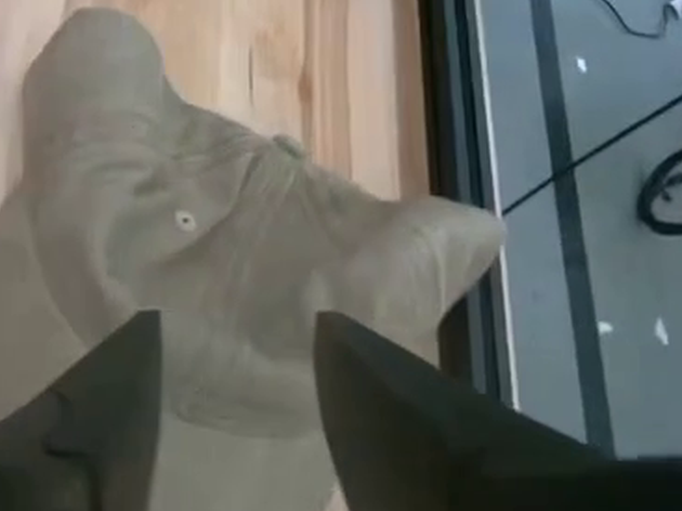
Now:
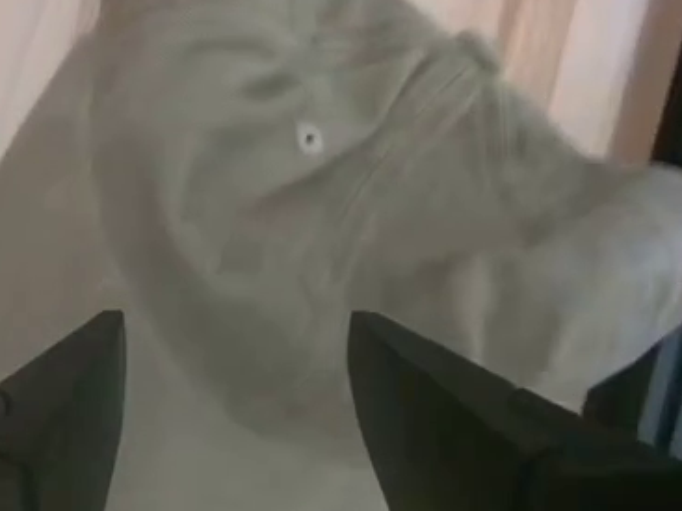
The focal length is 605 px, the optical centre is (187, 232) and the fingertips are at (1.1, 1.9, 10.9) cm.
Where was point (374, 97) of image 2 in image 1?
[226, 187]
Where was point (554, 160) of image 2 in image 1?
[359, 206]
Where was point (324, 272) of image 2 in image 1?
[217, 310]
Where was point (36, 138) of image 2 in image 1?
out of view
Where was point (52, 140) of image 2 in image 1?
[4, 257]
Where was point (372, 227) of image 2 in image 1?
[248, 272]
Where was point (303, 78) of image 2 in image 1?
[173, 182]
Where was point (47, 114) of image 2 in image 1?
out of view
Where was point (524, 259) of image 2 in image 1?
[345, 269]
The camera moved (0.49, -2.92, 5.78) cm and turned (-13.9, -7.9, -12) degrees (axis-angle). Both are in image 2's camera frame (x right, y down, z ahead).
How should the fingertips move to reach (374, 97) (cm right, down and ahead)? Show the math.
Same point in image 1: (226, 187)
Lens distortion: small
Corrected for the turn = (226, 187) rotated by (13.9, 7.9, 12) degrees = (340, 51)
Shift in y = 51 - 97 = -46 px
Pixels from centre = 51 - 232 = -181 px
Depth = (focal length * move down - pixels from centre * move ahead) / shift = (605 * (-2.92) - (-181) * 5.78) / (-46) = (-1766.6 - (-1046.18)) / (-46) = -720.42 / (-46) = 15.7 cm
Right of the camera = (x - centre x) * depth / focal length = (374 - 187) * 15.7 / 605 = 4.9 cm
Down from the camera = (y - centre y) * depth / focal length = (97 - 232) * 15.7 / 605 = -3.5 cm
From the fingertips = (right, down, depth) - fingertips = (4.9, -3.5, 15.7) - (1.1, 1.9, 10.9) = (3.8, -5.4, 4.8) cm
Between the fingers? no
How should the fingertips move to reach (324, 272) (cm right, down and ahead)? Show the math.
Same point in image 1: (217, 310)
Lens distortion: small
Corrected for the turn = (217, 310) rotated by (13.9, 7.9, 12) degrees = (300, 177)
Shift in y = 177 - 272 = -95 px
Pixels from centre = 177 - 232 = -55 px
Depth = (focal length * move down - pixels from centre * move ahead) / shift = (605 * (-2.92) - (-55) * 5.78) / (-95) = (-1766.6 - (-317.9)) / (-95) = -1448.7 / (-95) = 15.2 cm
Right of the camera = (x - centre x) * depth / focal length = (324 - 187) * 15.2 / 605 = 3.4 cm
Down from the camera = (y - centre y) * depth / focal length = (272 - 232) * 15.2 / 605 = 1.0 cm
From the fingertips = (right, down, depth) - fingertips = (3.4, 1.0, 15.2) - (1.1, 1.9, 10.9) = (2.3, -0.9, 4.3) cm
Between the fingers? no
